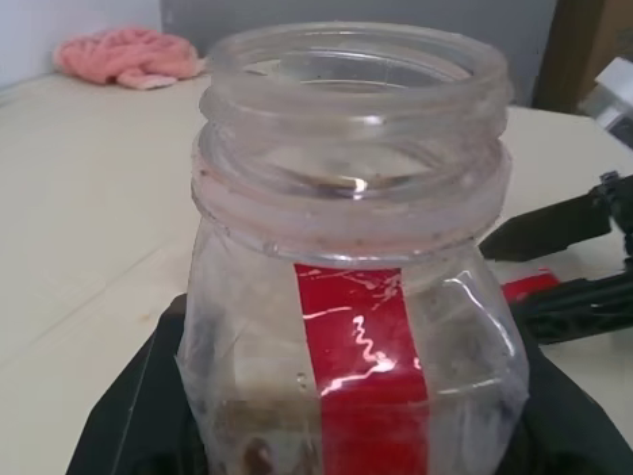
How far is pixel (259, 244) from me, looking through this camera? Somewhere near 6.3 centimeters.
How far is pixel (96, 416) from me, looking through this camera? Somewhere near 6.1 centimeters.
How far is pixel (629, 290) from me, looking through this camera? Somewhere near 23.2 centimeters.
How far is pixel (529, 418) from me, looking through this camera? Somewhere near 6.3 centimeters.
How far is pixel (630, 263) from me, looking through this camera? Somewhere near 23.5 centimeters.
